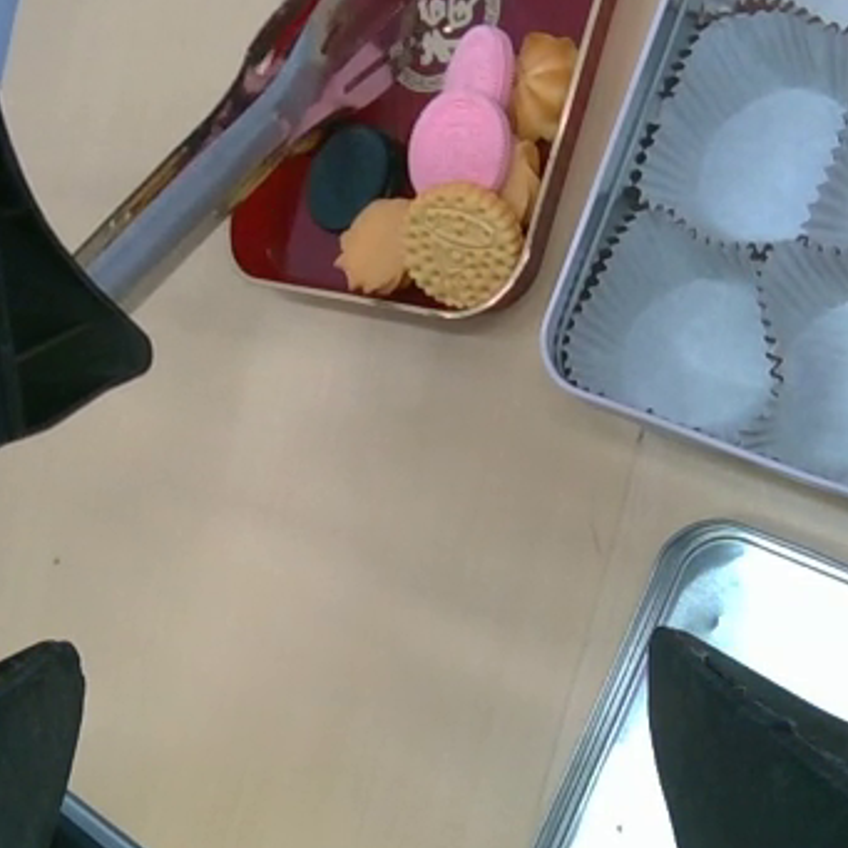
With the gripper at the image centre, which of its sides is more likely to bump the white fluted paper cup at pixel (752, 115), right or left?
right

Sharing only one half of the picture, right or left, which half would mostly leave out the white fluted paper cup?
left

